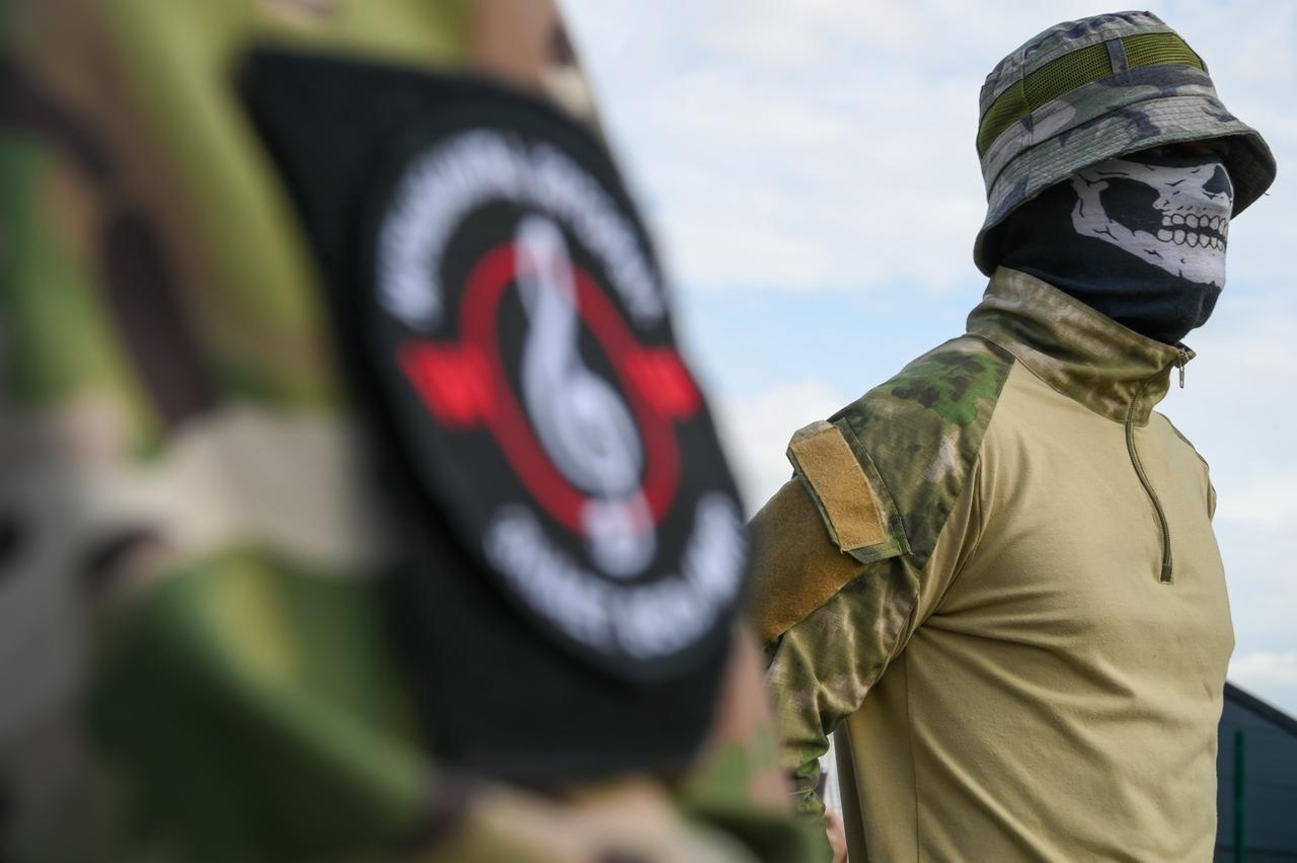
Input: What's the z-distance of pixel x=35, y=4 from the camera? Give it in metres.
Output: about 0.99 m
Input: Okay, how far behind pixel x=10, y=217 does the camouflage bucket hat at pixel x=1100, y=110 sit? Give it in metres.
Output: about 1.16 m
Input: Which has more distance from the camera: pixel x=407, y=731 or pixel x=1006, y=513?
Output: pixel x=1006, y=513
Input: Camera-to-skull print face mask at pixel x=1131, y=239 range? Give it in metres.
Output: about 2.13 m
